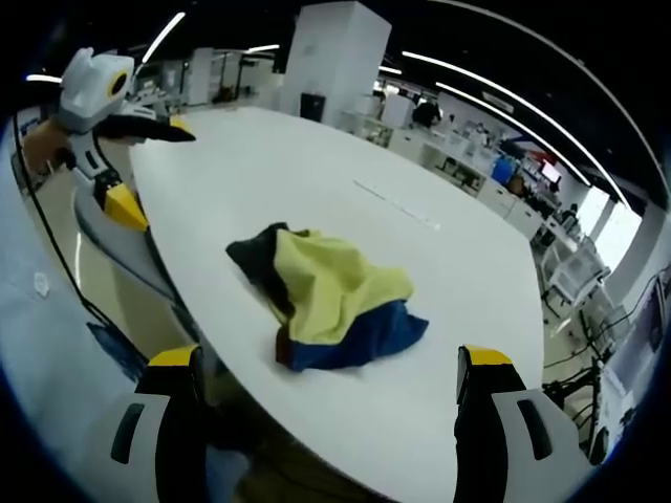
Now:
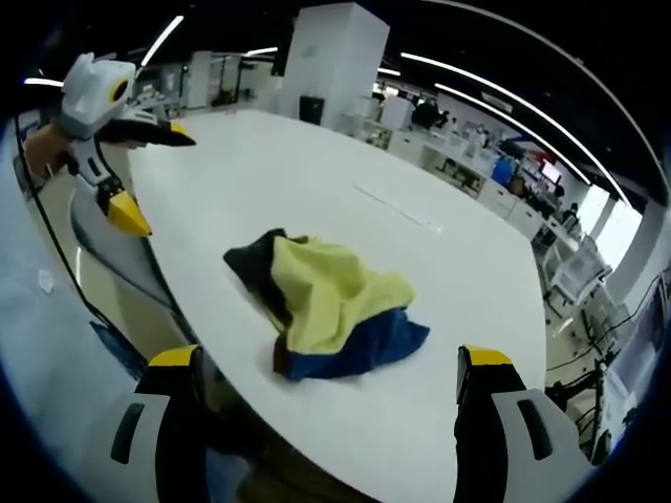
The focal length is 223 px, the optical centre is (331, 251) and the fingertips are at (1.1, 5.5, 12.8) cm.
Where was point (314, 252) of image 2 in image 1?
[316, 245]
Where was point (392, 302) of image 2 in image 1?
[392, 295]
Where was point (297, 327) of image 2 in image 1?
[299, 318]
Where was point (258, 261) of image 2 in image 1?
[261, 254]
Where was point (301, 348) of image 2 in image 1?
[303, 338]
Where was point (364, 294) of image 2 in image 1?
[364, 288]
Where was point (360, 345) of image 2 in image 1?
[360, 336]
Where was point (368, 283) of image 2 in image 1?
[368, 277]
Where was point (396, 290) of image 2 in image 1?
[396, 284]
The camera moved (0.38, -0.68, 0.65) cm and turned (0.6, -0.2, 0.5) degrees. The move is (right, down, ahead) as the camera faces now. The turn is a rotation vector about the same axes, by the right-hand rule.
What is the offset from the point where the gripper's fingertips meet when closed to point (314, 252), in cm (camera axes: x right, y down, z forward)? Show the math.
Match in image 1: (316, 245)
Lens distortion: small
Without the rotation = (316, 245) rotated by (-0.6, 0.2, -0.5) degrees = (317, 247)
Disparity in y = 247 − 252 = -5 px, too small to triangulate
Estimated depth ≈ 33.5 cm
Right of the camera ≈ -2.6 cm
Down from the camera ≈ 0.0 cm
From the fingertips = (right, down, depth) − fingertips = (-2.6, 0.0, 33.5) − (1.1, 5.5, 12.8) = (-3.7, -5.5, 20.7) cm
Between the fingers? no
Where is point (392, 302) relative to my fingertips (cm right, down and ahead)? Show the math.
Match in image 1: (392, 295)
Lens distortion: small
Without the rotation = (392, 295) rotated by (-0.6, 0.2, -0.5) degrees = (393, 297)
Disparity in y = 297 − 302 = -5 px, too small to triangulate
Estimated depth ≈ 30.8 cm
Right of the camera ≈ 8.9 cm
Down from the camera ≈ 7.3 cm
From the fingertips = (right, down, depth) − fingertips = (8.9, 7.3, 30.8) − (1.1, 5.5, 12.8) = (7.8, 1.8, 18.0) cm
Between the fingers? no
